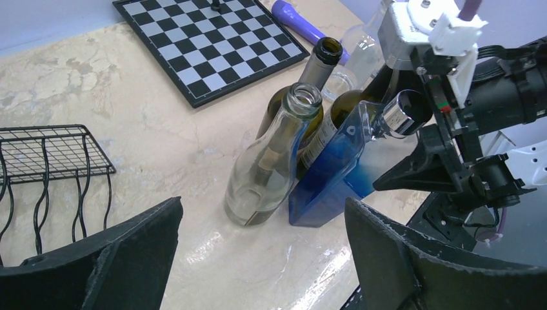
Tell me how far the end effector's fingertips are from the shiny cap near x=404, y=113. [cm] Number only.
15.3

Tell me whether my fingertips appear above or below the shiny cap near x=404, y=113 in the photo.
below

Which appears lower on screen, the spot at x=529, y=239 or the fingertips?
the spot at x=529, y=239

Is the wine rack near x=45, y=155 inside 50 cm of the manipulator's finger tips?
yes

